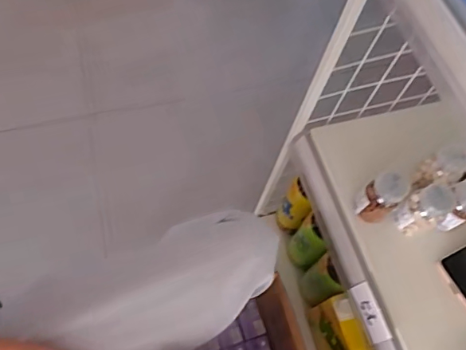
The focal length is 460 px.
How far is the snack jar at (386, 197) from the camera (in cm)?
58.8
